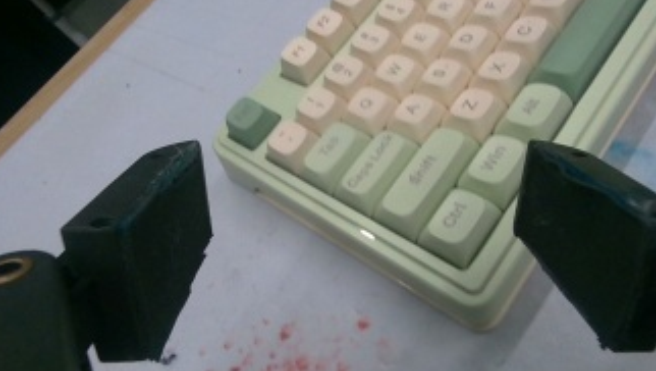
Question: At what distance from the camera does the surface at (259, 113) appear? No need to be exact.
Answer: approximately 19 cm

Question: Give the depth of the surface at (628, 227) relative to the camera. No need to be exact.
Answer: approximately 7 cm

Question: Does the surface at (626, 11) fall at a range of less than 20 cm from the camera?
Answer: yes

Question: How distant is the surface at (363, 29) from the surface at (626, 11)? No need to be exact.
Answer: approximately 10 cm

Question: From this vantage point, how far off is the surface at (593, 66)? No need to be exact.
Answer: approximately 15 cm

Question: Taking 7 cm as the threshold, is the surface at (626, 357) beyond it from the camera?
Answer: yes

